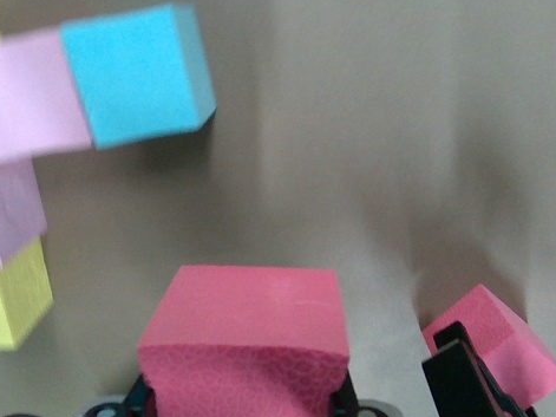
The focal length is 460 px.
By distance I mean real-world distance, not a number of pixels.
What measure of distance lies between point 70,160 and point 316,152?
167mm

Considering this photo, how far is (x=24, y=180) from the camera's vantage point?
303 millimetres

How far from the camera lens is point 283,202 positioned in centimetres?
31.9

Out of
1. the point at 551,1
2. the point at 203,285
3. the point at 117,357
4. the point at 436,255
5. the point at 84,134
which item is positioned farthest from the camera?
the point at 117,357

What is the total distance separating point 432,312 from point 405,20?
211mm

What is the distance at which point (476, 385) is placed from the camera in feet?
0.757

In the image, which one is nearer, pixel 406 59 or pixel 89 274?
pixel 406 59

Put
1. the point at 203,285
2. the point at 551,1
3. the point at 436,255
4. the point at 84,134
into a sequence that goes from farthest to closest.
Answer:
the point at 436,255, the point at 551,1, the point at 84,134, the point at 203,285

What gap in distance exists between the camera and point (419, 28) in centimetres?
27.6

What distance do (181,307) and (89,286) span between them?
0.235 meters

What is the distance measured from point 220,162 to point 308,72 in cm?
8.2

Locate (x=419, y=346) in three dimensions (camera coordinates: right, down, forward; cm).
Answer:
(11.3, 11.0, 36.2)

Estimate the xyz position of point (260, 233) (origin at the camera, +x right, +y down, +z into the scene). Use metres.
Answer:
(-0.013, 0.018, 0.328)

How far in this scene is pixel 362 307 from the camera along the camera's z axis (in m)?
0.350

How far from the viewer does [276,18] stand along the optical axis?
276 millimetres

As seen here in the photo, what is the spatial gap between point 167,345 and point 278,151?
20.0cm

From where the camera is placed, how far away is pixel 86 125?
0.243m

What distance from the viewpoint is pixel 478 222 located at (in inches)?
12.67

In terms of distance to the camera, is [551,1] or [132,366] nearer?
[551,1]

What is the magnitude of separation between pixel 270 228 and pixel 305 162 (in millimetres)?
54

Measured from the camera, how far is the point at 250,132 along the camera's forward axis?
0.989 feet

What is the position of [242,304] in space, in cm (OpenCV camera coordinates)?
(-1.1, 3.1, 14.8)

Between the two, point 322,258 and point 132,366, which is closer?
point 322,258
